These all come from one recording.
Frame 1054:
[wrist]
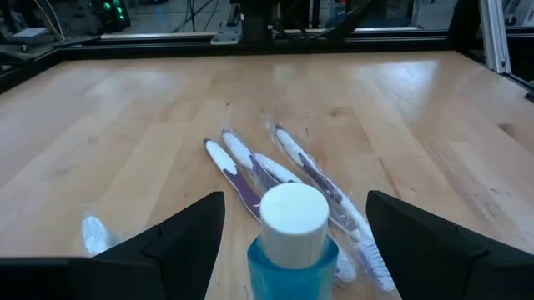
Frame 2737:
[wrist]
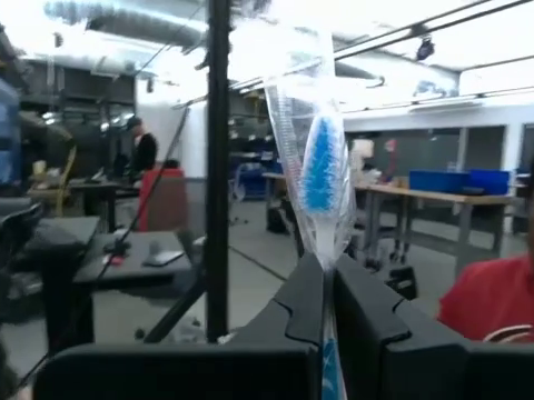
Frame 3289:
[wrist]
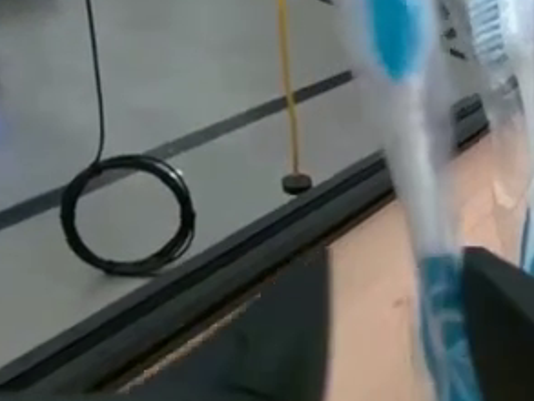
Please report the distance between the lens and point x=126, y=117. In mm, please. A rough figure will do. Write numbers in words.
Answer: One thousand nine hundred thirty-two millimetres
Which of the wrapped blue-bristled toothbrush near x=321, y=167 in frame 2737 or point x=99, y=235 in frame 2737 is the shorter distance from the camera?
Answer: The wrapped blue-bristled toothbrush near x=321, y=167 in frame 2737
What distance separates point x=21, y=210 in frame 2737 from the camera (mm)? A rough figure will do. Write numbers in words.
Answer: Six hundred millimetres
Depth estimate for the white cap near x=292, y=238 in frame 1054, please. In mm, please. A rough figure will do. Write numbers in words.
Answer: Eighty-two millimetres
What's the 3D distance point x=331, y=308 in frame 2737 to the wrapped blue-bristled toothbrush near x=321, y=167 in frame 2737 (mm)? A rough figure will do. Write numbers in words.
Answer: Thirty-six millimetres
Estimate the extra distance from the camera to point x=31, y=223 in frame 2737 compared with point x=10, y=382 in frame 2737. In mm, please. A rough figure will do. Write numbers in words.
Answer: Ninety-eight millimetres
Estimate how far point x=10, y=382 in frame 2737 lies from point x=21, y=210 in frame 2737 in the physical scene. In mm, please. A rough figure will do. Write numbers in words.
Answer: Two hundred fifty-six millimetres
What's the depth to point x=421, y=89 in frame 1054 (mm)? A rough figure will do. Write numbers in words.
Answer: Three hundred fifty-nine millimetres
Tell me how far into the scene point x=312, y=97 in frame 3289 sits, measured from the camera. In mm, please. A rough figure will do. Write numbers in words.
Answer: Two thousand ninety millimetres
